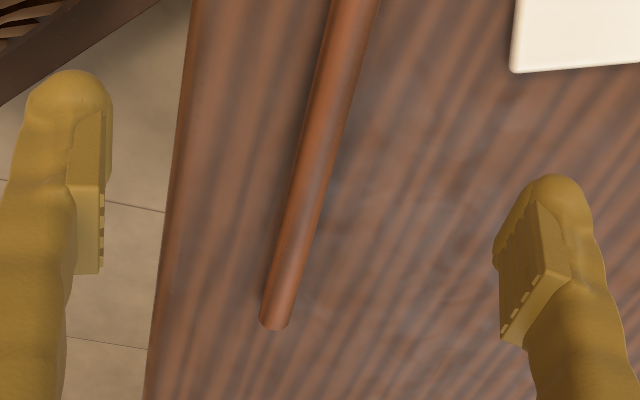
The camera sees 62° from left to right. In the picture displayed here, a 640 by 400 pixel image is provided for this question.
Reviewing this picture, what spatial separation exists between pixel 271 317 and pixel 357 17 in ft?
0.599

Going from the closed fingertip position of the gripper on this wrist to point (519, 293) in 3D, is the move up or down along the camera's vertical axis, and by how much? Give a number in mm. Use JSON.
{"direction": "down", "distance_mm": 28}

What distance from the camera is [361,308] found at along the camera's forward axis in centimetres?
34.1

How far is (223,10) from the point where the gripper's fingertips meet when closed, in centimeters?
13.0

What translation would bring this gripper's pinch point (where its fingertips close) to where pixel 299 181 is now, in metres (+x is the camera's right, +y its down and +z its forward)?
(-0.010, -0.002, 0.127)

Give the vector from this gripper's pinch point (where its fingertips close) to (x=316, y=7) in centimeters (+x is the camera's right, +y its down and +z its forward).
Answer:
(-0.2, -7.7, 9.6)

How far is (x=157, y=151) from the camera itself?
112.4 cm

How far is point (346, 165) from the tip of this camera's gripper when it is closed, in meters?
0.144

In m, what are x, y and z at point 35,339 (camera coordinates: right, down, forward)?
(-0.036, 0.018, 0.068)

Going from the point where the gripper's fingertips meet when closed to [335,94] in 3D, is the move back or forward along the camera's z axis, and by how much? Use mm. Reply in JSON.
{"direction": "forward", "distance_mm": 98}

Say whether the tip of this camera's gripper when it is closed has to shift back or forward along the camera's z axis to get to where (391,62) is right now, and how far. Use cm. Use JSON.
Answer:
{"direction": "forward", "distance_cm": 11.0}

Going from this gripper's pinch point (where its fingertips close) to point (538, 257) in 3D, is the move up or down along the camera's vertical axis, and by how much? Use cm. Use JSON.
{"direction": "down", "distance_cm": 1.9}

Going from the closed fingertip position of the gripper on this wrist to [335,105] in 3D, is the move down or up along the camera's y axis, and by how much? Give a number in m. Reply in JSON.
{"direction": "up", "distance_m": 0.035}

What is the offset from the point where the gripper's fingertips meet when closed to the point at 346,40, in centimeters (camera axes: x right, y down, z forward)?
(1.1, -5.9, 8.4)

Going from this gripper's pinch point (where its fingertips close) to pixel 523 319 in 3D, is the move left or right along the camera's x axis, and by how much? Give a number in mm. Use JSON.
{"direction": "right", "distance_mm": 43}

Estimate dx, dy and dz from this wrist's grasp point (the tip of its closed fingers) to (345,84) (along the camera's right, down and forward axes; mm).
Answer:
(11, -43, 96)

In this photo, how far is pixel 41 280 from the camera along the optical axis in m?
0.075

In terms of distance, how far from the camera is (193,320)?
34.7 centimetres
